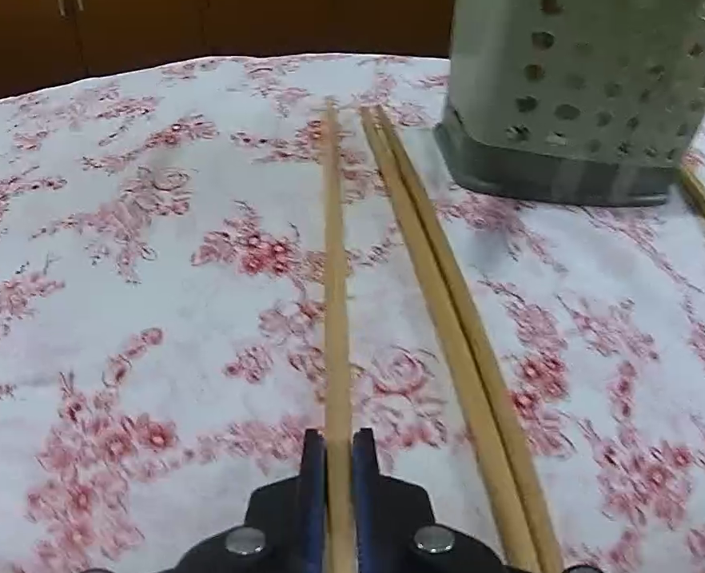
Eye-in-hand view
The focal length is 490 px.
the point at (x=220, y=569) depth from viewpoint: 7cm
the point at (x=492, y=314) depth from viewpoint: 16cm
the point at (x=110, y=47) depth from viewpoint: 114cm
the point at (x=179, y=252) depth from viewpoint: 18cm
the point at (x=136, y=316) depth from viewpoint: 16cm
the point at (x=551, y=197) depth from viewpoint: 21cm
